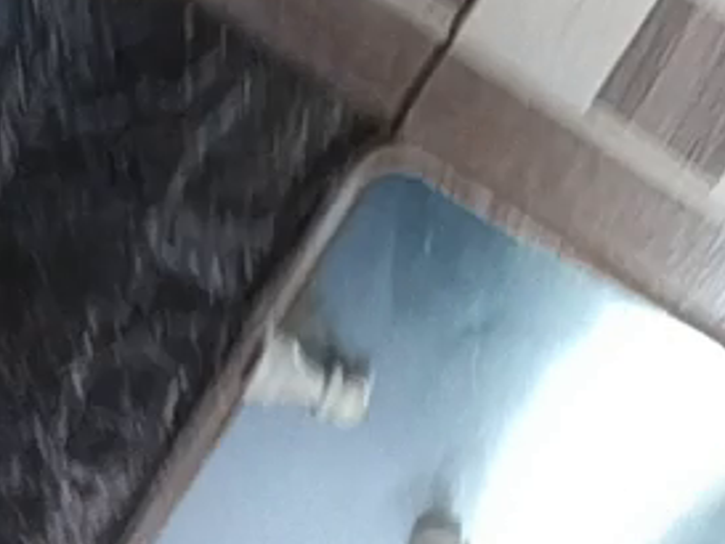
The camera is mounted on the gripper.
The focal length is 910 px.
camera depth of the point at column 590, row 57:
164 millimeters
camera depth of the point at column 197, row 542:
231 millimeters
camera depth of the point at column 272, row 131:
203 millimeters
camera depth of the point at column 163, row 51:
202 millimeters
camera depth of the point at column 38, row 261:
220 millimeters
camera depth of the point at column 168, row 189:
210 millimeters
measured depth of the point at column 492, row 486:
215 millimeters
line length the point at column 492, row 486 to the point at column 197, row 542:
79 millimeters
